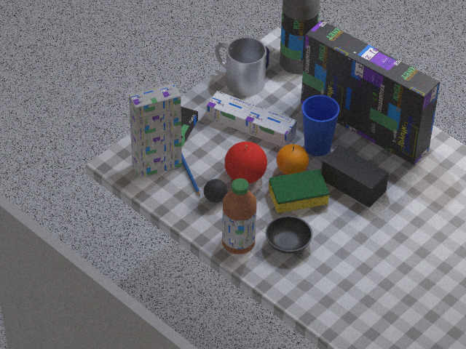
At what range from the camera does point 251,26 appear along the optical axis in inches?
169.21

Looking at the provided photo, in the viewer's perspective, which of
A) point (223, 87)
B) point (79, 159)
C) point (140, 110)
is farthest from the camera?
point (79, 159)

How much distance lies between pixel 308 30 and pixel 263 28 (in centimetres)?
121.0

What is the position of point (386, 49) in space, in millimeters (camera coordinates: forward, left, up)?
(4241, -430, 350)

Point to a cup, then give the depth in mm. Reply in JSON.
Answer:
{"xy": [319, 123], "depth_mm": 2934}

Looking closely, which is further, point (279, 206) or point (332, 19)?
point (332, 19)

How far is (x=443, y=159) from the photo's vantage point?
301.7 cm

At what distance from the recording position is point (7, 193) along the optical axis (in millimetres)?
3854

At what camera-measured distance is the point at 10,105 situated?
406.9 cm

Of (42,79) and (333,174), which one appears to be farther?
(42,79)

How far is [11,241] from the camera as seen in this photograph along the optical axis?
2831 millimetres

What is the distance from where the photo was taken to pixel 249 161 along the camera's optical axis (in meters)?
2.909

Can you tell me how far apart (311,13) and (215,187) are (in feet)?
1.421

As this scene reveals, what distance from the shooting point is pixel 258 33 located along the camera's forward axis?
4.280 metres

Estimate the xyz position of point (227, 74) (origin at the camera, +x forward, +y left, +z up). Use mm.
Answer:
(3118, 11, 206)

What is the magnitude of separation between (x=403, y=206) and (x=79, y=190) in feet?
3.871

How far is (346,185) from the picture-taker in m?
2.932

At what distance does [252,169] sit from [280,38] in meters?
0.371

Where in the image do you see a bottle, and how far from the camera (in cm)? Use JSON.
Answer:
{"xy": [239, 218], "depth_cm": 276.7}
